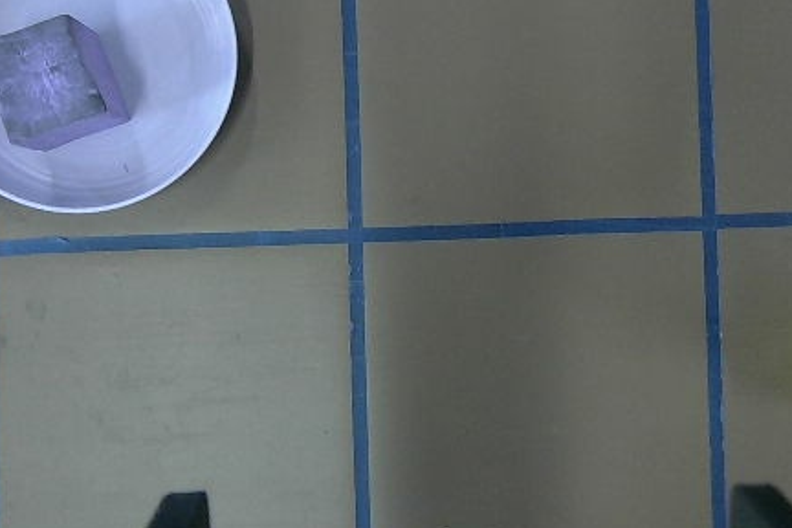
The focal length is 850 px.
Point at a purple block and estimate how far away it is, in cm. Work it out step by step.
Location: (52, 74)
Endpoints: (33, 24), (73, 139)
Span in pixels = sqrt((73 - 33)^2 + (139 - 24)^2) = 122 px
Real span: about 7.0 cm
Distance from the camera = focal length * real span / span in pixels = 850 * 7.0 / 122 = 48.8 cm
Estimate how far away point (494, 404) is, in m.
0.565
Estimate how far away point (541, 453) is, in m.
0.565
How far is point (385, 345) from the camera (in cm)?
56.3
